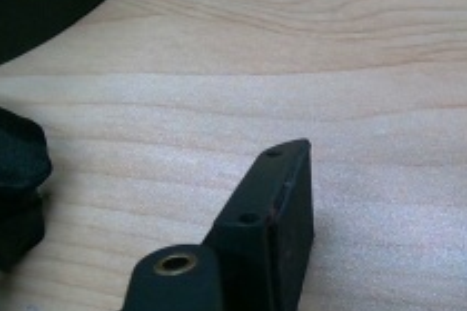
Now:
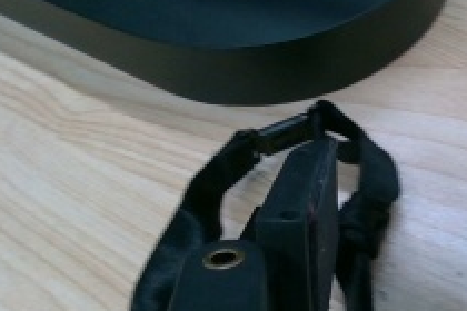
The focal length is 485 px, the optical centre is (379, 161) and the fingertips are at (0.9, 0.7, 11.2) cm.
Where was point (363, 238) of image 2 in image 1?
out of view
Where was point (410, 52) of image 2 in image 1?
[104, 4]
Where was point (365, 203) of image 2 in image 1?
out of view
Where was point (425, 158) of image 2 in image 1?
[109, 126]
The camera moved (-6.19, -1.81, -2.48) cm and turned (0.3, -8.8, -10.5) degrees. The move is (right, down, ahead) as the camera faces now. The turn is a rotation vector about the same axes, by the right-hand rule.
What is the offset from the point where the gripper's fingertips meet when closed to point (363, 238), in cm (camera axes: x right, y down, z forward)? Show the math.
Same point in image 1: out of view, so can't triangulate
Estimated depth ≈ 12.6 cm
Right of the camera = (x − centre x) × depth / focal length = (363 − 379) × 12.6 / 485 = -0.4 cm
Down from the camera = (y − centre y) × depth / focal length = (238 − 161) × 12.6 / 485 = 2.0 cm
From the fingertips = (right, down, depth) − fingertips = (-0.4, 2.0, 12.6) − (0.9, 0.7, 11.2) = (-1.3, 1.3, 1.4) cm
Between the fingers? maybe
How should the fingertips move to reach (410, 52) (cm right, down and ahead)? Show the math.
Same point in image 1: (104, 4)
Lens distortion: small
Corrected for the turn = (104, 4) rotated by (-0.3, 8.8, 10.5) degrees = (225, -21)
Parallax in x = 225 − 410 = -185 px
Pixels from centre = 225 − 379 = -154 px
Depth = (focal length × move right − pixels from centre × move ahead) / parallax = (485 × (-6.19) − (-154) × (-2.48)) / (-185) = (-3002.15 − 381.92) / (-185) = -3384.07 / (-185) = 18.3 cm
Right of the camera = (x − centre x) × depth / focal length = (410 − 379) × 18.3 / 485 = 1.2 cm
Down from the camera = (y − centre y) × depth / focal length = (52 − 161) × 18.3 / 485 = -4.1 cm
From the fingertips = (right, down, depth) − fingertips = (1.2, -4.1, 18.3) − (0.9, 0.7, 11.2) = (0.3, -4.8, 7.1) cm
Between the fingers? no
